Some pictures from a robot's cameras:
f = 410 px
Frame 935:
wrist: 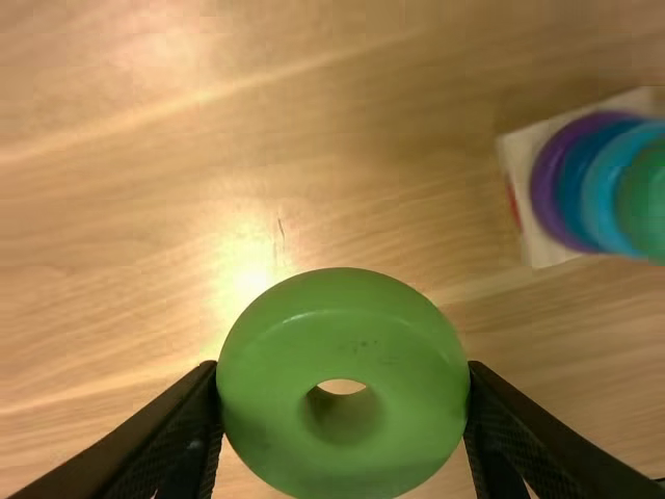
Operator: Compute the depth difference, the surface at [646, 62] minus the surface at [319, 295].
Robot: 158 mm
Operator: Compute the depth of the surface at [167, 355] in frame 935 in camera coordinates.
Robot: 281 mm
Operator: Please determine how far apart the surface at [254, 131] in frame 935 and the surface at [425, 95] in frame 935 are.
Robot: 104 mm
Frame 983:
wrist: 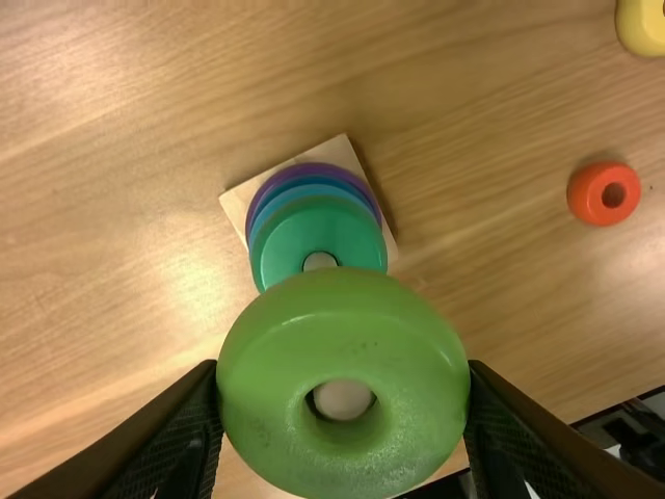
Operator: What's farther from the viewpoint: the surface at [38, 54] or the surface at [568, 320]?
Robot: The surface at [568, 320]
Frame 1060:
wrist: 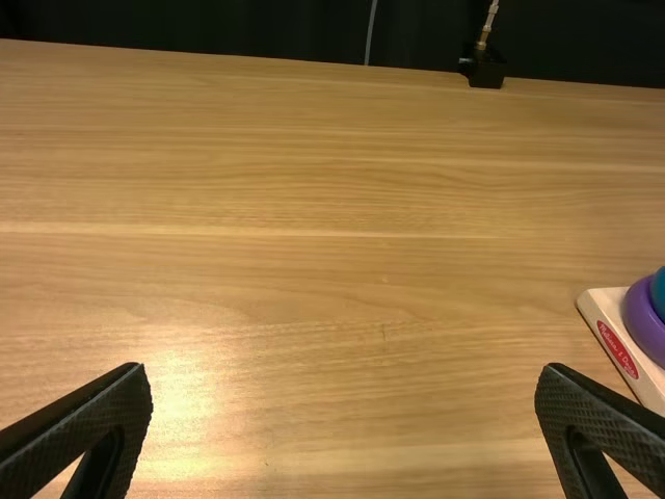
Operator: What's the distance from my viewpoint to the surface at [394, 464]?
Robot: 197 mm
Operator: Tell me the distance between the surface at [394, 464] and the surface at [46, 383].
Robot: 181 mm
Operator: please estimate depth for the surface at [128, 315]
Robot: 242 mm
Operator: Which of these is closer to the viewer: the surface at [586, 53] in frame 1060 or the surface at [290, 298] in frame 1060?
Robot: The surface at [290, 298] in frame 1060
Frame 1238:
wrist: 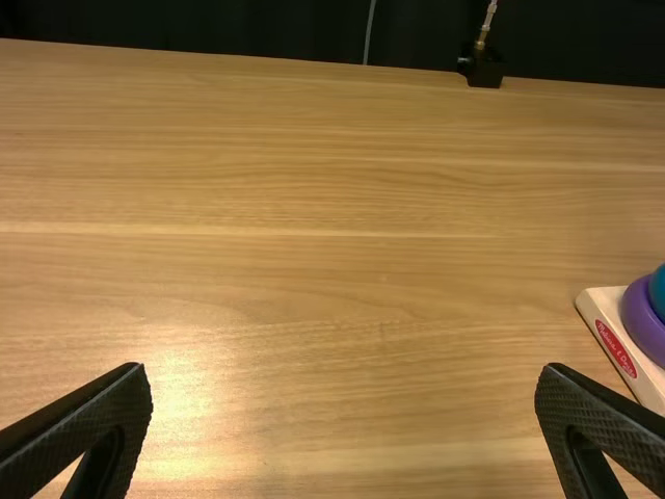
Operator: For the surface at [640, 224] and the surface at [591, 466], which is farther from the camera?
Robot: The surface at [640, 224]
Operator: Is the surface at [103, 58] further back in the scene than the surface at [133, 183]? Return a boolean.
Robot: True
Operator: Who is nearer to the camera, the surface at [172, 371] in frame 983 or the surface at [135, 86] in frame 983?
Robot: The surface at [135, 86] in frame 983
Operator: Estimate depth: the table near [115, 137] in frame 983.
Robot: 240 mm
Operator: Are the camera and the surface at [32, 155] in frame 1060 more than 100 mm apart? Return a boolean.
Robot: True
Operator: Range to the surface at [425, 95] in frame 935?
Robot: 241 mm
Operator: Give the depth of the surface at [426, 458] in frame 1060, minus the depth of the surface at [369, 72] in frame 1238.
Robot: -353 mm
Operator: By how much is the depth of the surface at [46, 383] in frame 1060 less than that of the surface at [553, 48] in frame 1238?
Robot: 378 mm
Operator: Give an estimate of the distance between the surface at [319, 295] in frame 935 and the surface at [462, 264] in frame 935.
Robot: 206 mm
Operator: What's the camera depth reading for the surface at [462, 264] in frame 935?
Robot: 265 mm
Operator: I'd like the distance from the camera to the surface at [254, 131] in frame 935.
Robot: 247 mm
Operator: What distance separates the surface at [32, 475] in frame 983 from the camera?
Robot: 291 mm
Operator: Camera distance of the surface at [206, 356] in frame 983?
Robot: 281 mm
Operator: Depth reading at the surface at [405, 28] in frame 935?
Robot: 233 mm
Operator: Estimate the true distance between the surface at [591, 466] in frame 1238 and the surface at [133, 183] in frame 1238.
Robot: 348 mm
